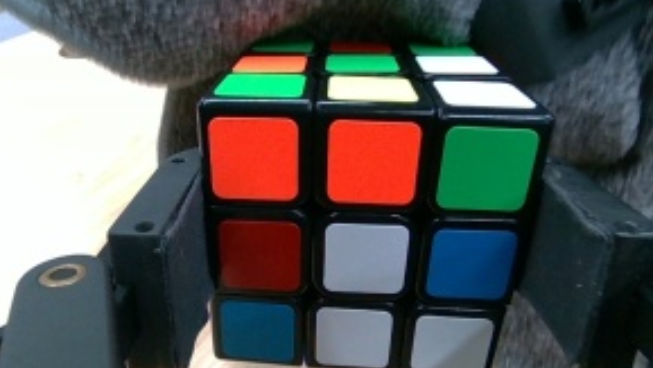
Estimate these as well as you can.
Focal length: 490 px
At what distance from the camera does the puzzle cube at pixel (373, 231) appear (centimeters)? 8.3cm
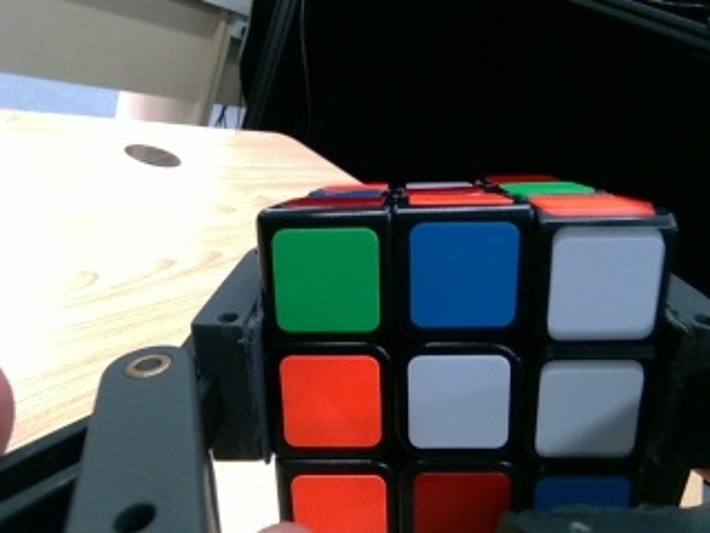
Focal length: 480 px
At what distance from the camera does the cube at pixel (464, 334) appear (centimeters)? 7.7cm
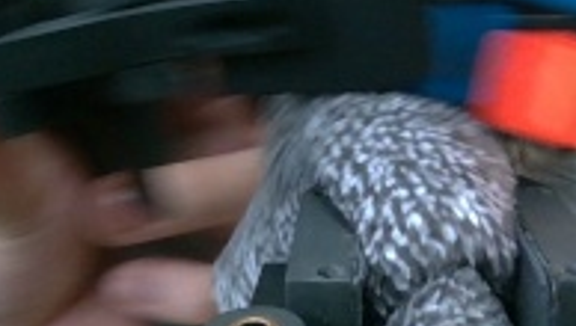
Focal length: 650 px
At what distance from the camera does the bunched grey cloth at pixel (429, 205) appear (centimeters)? 7.8cm
